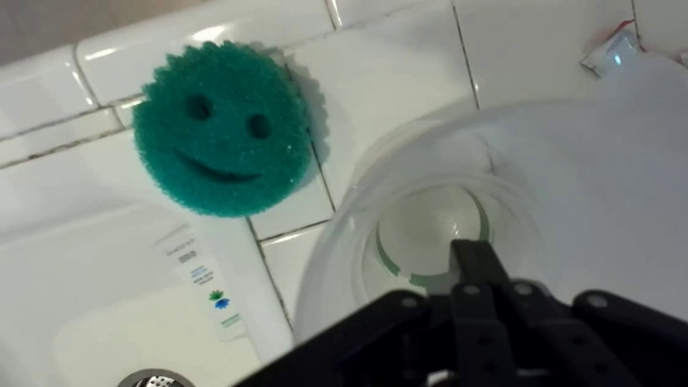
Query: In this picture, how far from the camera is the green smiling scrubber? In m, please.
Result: 0.25 metres
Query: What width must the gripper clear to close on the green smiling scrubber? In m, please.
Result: 0.09 metres
